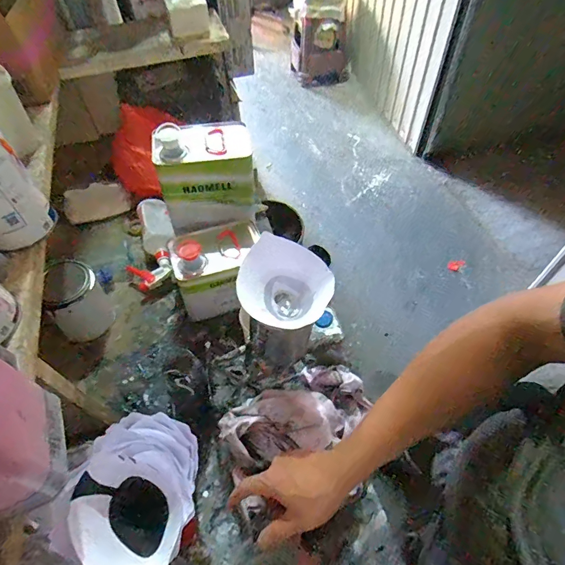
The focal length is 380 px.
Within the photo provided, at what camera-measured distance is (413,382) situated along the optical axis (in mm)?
410

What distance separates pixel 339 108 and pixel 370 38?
0.411 metres

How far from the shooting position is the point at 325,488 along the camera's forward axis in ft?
1.362

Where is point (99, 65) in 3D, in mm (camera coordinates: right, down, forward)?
(-402, -476, 833)

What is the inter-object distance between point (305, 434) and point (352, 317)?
101.7cm

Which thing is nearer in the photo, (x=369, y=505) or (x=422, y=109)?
(x=369, y=505)

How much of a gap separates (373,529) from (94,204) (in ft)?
2.932

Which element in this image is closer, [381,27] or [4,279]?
[4,279]

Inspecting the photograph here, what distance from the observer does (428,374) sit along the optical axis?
1.324 ft

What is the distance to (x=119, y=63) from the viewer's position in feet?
2.761

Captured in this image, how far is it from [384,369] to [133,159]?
1142mm

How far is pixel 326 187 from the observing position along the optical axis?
6.604 feet

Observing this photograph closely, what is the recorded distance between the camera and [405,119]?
6.694 feet

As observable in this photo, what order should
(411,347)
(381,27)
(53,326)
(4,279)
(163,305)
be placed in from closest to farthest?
1. (4,279)
2. (53,326)
3. (163,305)
4. (411,347)
5. (381,27)

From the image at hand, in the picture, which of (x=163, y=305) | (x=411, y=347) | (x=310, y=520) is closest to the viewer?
(x=310, y=520)

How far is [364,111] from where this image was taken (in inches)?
94.73

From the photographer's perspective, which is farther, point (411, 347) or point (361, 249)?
point (361, 249)

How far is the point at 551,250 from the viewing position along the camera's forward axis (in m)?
1.627

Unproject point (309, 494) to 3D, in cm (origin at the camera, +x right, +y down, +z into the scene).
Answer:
(3.0, 23.3, 41.7)

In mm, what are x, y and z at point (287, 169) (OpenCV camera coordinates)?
(25, -594, 2000)

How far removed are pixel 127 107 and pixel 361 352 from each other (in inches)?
44.68

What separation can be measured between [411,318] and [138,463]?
1.349 metres

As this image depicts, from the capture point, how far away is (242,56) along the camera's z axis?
3.702ft
